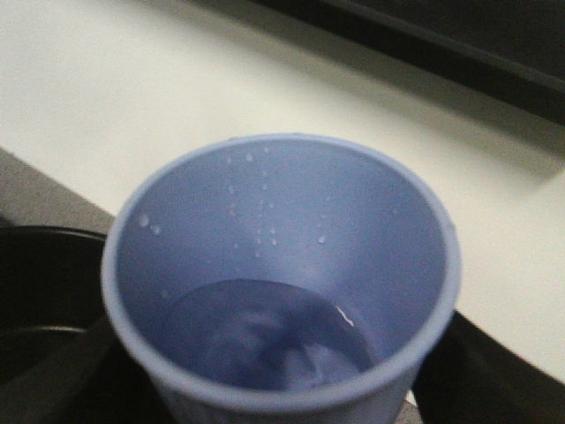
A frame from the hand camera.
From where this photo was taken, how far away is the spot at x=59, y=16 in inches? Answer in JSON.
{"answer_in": 19.1}

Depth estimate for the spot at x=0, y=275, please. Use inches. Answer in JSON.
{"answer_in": 10.6}

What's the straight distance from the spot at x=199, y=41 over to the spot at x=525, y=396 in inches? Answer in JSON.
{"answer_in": 16.8}

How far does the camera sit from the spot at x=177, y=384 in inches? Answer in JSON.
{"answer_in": 3.1}

